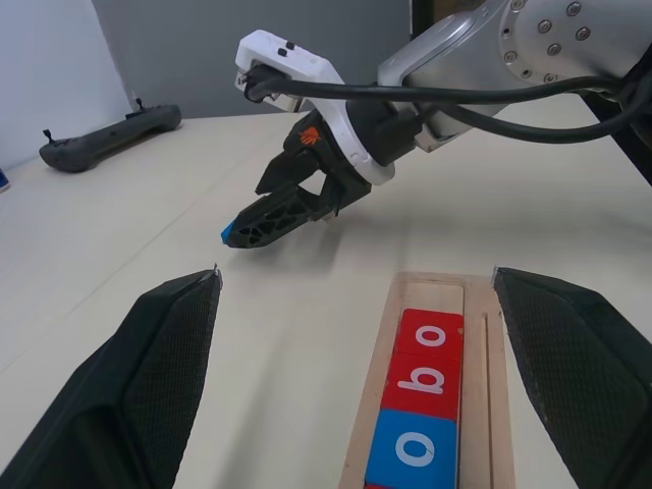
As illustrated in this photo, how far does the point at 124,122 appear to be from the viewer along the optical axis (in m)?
0.65

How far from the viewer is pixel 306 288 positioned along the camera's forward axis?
0.28m

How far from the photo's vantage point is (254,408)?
0.649 feet

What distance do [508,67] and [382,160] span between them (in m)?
0.09

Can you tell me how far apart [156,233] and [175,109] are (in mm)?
415

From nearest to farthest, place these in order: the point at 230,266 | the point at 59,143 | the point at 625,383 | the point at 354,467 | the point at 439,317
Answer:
the point at 625,383 < the point at 354,467 < the point at 439,317 < the point at 230,266 < the point at 59,143

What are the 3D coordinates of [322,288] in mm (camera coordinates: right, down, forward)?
(-3, 29, 274)

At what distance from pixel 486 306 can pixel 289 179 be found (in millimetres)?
148

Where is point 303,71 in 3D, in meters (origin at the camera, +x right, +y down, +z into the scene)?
(-0.014, -0.103, 0.233)

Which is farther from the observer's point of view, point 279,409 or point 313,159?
point 313,159

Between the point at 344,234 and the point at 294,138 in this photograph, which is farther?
the point at 344,234

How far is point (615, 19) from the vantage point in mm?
190

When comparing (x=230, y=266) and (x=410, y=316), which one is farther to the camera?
(x=230, y=266)

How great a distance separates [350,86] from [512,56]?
0.300 ft

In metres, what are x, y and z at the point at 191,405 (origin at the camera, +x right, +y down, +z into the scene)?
(-0.028, 0.032, 0.080)

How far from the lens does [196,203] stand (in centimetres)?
42.9

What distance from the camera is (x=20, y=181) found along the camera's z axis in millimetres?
591

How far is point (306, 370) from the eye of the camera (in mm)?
215

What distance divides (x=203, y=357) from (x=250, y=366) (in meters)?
0.14

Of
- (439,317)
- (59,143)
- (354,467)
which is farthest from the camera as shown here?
(59,143)

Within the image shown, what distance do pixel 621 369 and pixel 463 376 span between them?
0.453 ft

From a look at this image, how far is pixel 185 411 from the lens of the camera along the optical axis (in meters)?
0.08

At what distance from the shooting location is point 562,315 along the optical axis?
7.5cm
